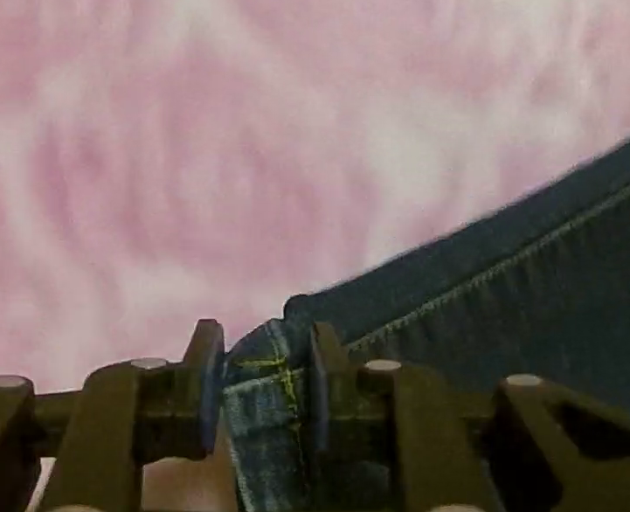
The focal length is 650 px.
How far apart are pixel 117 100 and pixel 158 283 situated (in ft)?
0.23

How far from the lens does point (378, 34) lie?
259 mm

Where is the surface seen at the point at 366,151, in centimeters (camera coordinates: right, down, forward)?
(1.9, -3.9, 24.3)

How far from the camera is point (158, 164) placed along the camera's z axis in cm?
22.5

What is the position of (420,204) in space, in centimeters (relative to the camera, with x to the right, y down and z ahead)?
(3.9, -1.9, 24.1)

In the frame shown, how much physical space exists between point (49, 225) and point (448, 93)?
0.533 ft

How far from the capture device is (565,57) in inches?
10.83

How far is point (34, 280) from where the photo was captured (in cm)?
20.5

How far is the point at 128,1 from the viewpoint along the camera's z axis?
0.792 feet

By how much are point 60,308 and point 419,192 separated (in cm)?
13.5

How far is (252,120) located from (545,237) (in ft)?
0.39

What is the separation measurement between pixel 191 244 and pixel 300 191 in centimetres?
4.3

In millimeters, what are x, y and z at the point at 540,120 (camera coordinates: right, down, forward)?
(96, -56, 263)

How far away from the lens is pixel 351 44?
255mm

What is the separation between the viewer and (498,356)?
0.740 feet

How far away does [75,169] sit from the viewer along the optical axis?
0.22 metres

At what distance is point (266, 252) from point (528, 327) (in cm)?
9.9

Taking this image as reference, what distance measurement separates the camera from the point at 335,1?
0.26 metres
